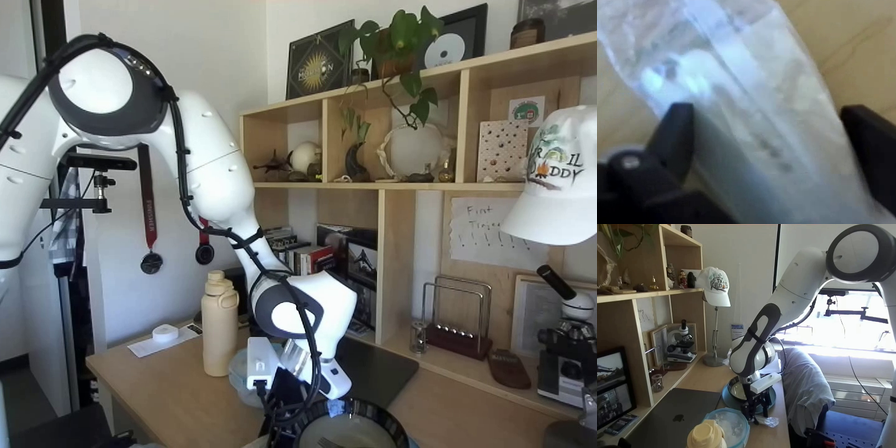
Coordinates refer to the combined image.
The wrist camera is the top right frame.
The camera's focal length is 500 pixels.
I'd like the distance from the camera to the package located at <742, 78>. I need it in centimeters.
15.3 cm.
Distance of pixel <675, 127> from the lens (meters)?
Maybe 0.143 m.
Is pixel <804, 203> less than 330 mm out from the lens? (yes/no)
Yes
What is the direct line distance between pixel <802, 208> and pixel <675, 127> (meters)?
I'd say 0.046 m.
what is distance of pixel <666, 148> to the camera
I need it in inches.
Somewhere near 5.2 in.
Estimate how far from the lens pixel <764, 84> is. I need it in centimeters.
That's 15.4 cm.
